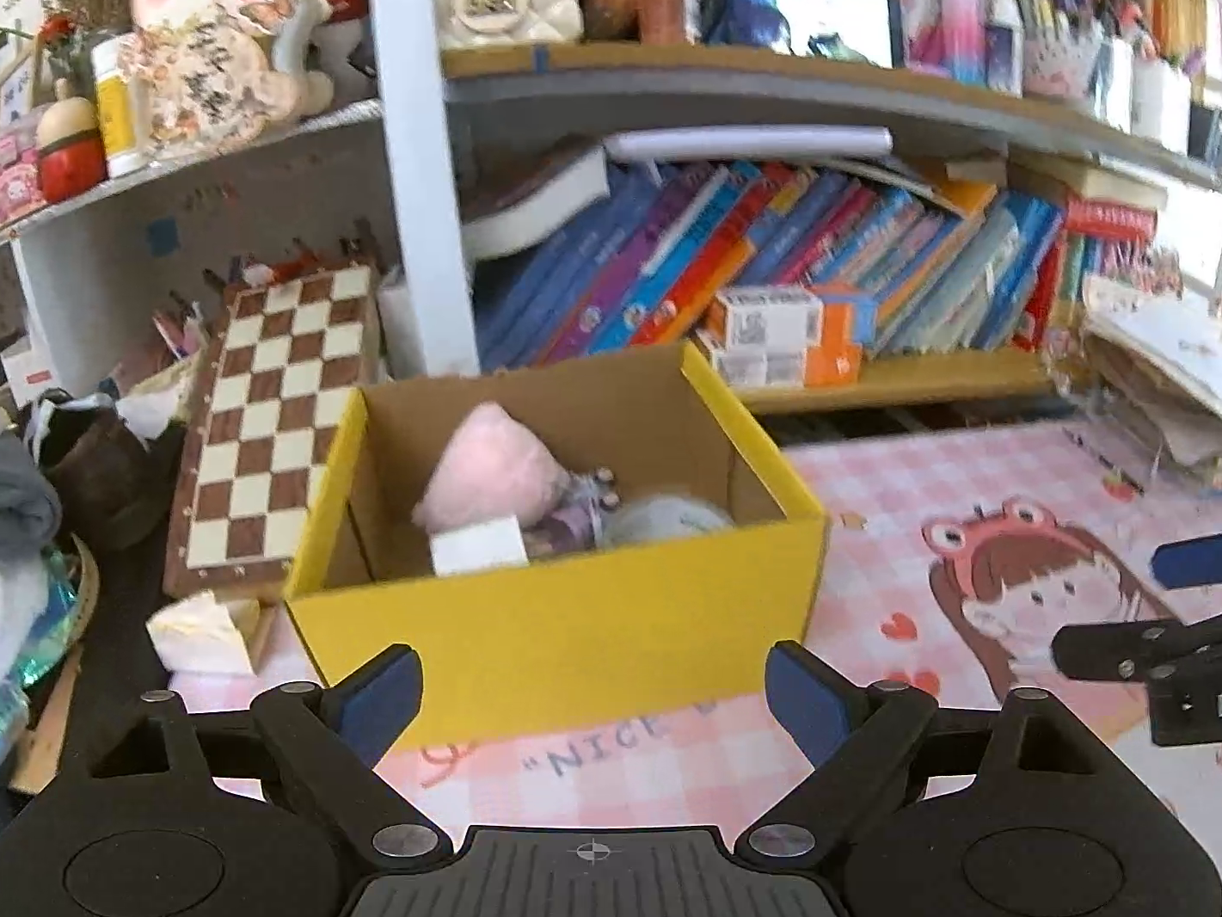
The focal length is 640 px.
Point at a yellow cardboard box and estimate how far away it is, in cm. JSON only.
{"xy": [559, 636], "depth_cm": 27.9}
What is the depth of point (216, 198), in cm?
59.8
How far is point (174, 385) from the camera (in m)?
0.522
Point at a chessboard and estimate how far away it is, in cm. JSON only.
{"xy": [277, 419], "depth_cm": 41.9}
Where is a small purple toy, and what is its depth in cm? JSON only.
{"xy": [573, 506], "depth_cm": 42.4}
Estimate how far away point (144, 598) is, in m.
0.357
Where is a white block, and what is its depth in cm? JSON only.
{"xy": [477, 547], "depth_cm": 33.9}
